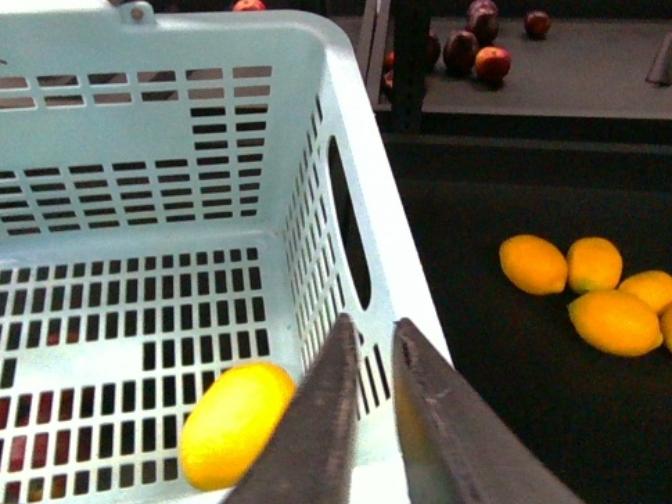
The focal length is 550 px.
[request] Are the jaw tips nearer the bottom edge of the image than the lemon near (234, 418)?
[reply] No.
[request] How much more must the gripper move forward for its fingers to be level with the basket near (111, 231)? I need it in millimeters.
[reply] Something like 296 mm.
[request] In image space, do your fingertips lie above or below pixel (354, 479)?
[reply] In the image, the fingertips are above pixel (354, 479).
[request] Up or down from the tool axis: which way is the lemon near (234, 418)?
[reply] In the gripper's frame, pointing straight at the lemon near (234, 418) requires the gripper to move down.
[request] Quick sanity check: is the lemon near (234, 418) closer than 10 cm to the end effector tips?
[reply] no
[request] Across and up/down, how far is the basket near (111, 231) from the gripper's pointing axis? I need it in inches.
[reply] Move the gripper 7.1 in left and 6.5 in down.
